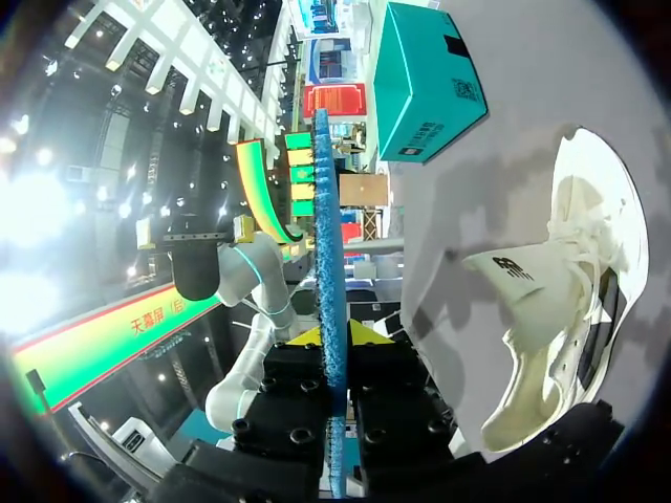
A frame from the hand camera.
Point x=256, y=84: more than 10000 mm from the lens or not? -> No.
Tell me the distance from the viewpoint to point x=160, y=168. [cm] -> Roughly 382.8 cm.
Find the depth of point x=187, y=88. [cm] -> Roughly 385.9 cm.
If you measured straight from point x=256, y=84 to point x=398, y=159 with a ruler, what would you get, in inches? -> Roughly 356.5 in.
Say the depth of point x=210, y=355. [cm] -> Roughly 546.2 cm.
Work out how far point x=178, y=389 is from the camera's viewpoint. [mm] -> Roughly 3798 mm.
